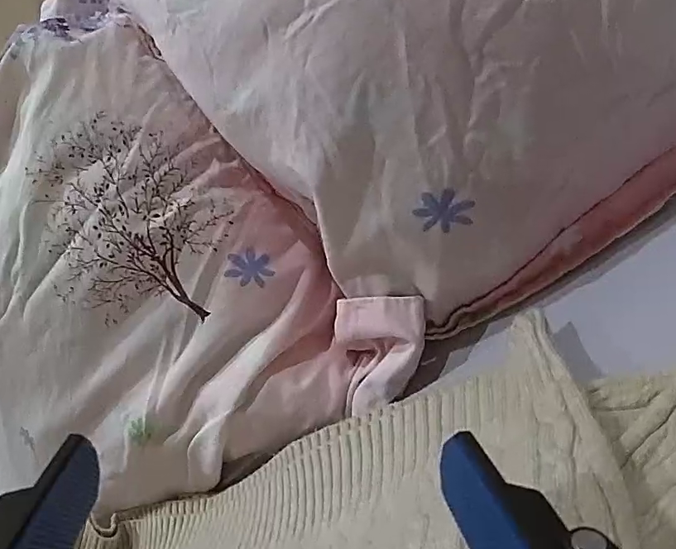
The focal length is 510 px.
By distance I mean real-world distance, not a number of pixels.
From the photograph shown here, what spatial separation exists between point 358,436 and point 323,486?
2.8 cm

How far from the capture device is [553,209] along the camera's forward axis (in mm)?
188

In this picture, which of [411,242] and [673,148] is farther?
[411,242]

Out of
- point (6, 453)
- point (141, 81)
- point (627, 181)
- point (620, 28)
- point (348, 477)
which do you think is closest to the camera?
point (620, 28)

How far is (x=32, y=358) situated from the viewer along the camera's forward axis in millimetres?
277

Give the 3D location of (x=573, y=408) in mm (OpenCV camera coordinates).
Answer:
(73, 39, 141)

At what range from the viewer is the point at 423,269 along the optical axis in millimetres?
224

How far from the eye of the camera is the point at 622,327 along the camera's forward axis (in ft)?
0.517

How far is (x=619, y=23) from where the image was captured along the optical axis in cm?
13.8

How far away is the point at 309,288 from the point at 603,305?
15.2 centimetres

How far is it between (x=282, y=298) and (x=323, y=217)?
0.209ft

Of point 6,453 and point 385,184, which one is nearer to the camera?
point 385,184

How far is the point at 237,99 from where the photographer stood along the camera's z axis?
21.1 centimetres

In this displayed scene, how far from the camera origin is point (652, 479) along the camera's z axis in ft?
0.366

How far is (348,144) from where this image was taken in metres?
0.198

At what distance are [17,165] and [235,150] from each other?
131 mm

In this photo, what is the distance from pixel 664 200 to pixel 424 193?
10.0 centimetres

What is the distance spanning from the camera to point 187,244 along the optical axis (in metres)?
0.260

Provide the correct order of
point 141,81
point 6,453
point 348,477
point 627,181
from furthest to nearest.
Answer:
point 6,453 > point 141,81 > point 348,477 > point 627,181

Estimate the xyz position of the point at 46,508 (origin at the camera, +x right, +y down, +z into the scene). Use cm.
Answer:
(-5.3, 4.4, 7.7)

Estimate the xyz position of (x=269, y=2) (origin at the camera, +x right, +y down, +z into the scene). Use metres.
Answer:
(-0.024, -0.105, 0.176)

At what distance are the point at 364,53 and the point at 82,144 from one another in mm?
167
